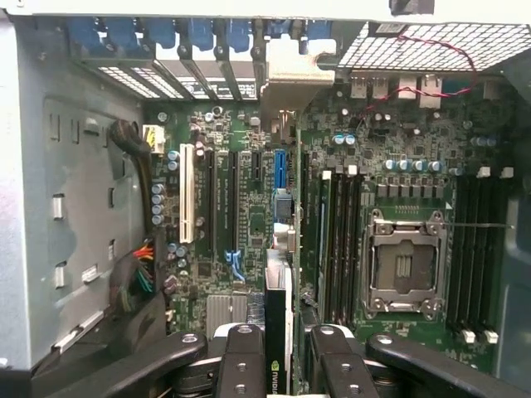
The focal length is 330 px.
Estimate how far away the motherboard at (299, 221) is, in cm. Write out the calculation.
Physical size ≈ 31.7 cm
Endpoints: (154, 217), (505, 228)
Apparent size = √((505 − 154)² + (228 − 217)²) = 351 px
Distance from the camera = focal length × physical size ÷ apparent size = 330 × 31.7 ÷ 351 = 29.8 cm
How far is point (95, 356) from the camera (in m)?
0.184
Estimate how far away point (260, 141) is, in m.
0.290
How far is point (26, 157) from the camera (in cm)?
15.3
